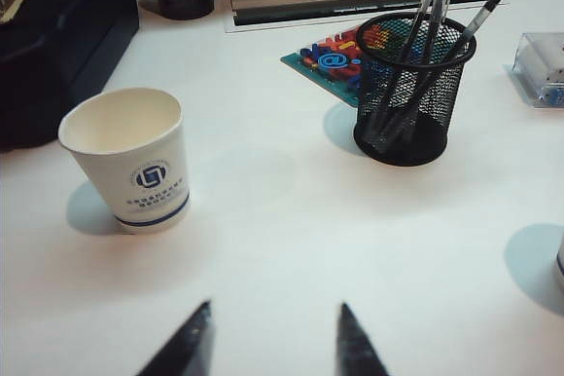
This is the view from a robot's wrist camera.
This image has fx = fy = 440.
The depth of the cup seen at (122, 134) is 31.6 cm.
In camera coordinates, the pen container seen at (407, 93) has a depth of 32.6 cm.
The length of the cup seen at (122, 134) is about 9.9 cm.
